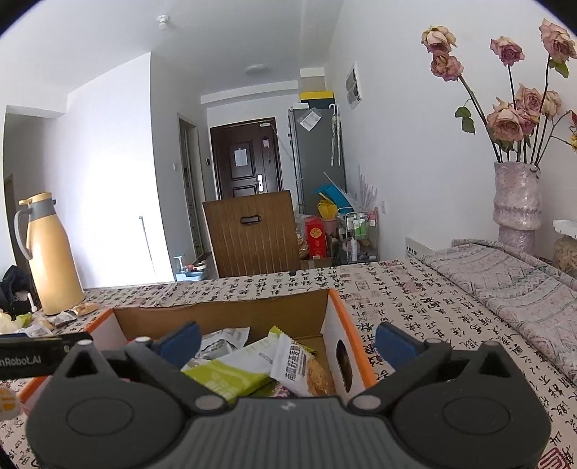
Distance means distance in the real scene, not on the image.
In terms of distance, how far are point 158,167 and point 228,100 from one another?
7.662 feet

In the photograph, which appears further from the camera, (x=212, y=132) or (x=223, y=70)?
(x=212, y=132)

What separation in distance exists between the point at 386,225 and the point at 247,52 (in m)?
2.722

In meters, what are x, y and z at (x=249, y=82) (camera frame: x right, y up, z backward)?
(-0.648, 2.873, -3.608)

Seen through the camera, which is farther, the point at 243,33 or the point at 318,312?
the point at 243,33

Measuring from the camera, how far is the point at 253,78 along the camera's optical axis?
3.458m

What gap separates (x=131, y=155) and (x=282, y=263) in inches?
90.10

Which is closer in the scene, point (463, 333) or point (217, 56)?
point (463, 333)

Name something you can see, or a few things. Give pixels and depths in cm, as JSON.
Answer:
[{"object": "box", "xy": [224, 314], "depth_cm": 34.3}, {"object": "white-and-orange packet", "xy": [299, 364], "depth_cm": 21.7}, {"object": "green packet", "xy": [227, 379], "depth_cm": 19.9}, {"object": "folded cloth", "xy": [505, 285], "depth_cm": 38.3}]

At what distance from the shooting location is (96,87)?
80.22 inches

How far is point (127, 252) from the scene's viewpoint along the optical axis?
263.3cm

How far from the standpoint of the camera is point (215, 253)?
1117mm

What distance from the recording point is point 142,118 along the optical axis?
87.70 inches

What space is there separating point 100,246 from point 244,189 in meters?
2.694

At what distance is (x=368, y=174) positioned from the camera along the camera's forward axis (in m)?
2.045

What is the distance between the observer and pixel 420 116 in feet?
3.346

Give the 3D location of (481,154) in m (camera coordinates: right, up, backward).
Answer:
(0.637, 0.352, -0.673)

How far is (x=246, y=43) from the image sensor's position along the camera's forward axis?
7.598 feet
